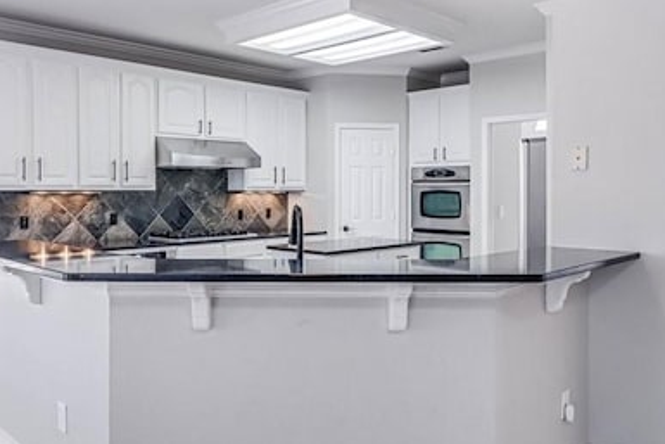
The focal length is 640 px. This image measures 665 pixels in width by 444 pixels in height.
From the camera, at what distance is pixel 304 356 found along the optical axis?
2.32m

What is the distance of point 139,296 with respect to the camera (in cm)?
224

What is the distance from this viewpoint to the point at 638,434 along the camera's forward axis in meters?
3.00

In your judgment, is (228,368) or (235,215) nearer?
(228,368)

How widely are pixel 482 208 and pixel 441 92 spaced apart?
1.27 m

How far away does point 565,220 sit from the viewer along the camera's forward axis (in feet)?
10.3

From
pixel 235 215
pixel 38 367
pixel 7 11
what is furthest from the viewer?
pixel 235 215

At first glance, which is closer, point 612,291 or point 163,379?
point 163,379

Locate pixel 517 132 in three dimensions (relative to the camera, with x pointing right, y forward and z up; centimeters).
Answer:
(164, 579, 81)

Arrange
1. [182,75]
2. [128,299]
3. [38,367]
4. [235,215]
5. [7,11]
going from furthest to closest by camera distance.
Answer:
1. [235,215]
2. [182,75]
3. [7,11]
4. [38,367]
5. [128,299]

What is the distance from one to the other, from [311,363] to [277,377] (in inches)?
5.3

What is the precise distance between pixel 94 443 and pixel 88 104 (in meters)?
3.15

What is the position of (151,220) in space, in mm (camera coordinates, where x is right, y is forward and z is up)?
(-1636, 5661, 18)

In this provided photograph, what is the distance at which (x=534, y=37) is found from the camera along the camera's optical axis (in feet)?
17.4

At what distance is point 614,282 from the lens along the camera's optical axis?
3010 millimetres

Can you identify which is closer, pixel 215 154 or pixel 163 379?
pixel 163 379

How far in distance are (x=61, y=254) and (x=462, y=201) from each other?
14.0 ft

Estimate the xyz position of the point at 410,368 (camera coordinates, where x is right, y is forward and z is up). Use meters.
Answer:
(0.27, 2.35, -0.52)

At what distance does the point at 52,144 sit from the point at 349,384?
131 inches

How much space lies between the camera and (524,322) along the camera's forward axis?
2.55 meters

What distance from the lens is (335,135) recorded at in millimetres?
6545

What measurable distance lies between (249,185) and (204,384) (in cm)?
395

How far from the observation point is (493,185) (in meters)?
5.93
